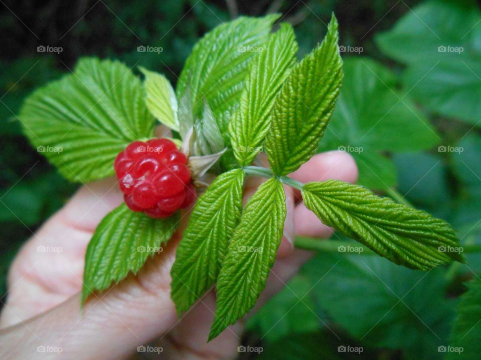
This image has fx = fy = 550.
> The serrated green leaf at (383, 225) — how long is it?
roughly 0.033 meters
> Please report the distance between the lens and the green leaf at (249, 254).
roughly 0.110 meters
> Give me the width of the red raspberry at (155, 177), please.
roughly 0.017 meters
